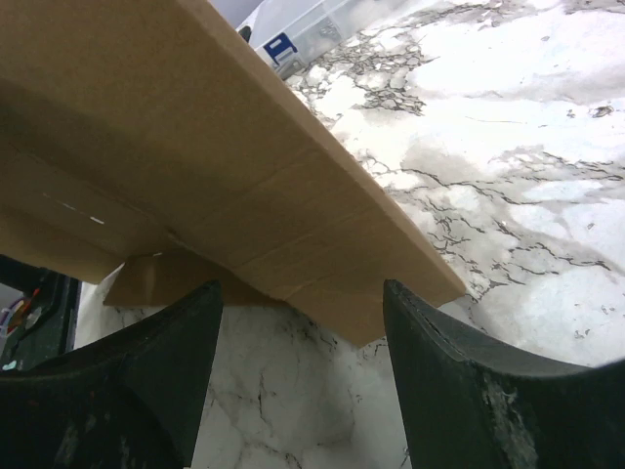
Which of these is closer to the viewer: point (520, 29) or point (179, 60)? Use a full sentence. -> Comparing point (520, 29) and point (179, 60), the smaller distance from the camera belongs to point (179, 60).
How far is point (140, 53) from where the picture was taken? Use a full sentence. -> The distance between the lens and point (140, 53) is 85 mm.
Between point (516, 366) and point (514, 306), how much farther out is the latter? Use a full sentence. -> Relative to the camera, point (514, 306) is deeper than point (516, 366) by 94 mm.
